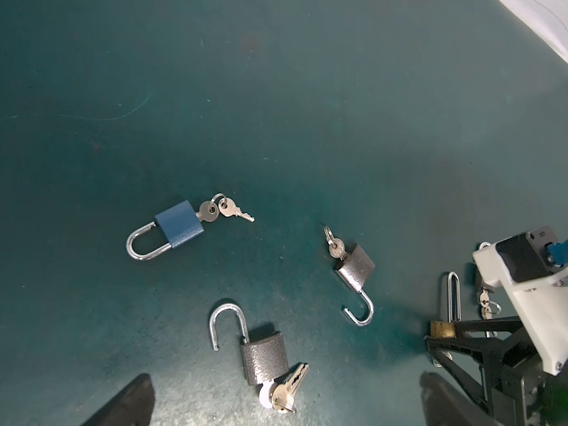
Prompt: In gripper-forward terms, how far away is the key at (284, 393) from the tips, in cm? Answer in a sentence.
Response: Along the tool axis, the key at (284, 393) sits beyond the tool tip by 7 cm.

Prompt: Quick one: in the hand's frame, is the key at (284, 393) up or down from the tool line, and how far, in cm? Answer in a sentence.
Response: For the arm to point straight at the key at (284, 393), its up/down shift in the gripper frame is 11 cm down.

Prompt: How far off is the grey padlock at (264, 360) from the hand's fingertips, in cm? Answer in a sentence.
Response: The separation between the fingertips and the grey padlock at (264, 360) measures 11 cm.

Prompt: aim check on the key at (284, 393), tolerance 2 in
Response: no

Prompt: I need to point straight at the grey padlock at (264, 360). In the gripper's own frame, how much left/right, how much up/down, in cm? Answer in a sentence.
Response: The in-plane displacement from the gripper axis to the grey padlock at (264, 360) amounts to 1 cm to the left and 8 cm down.

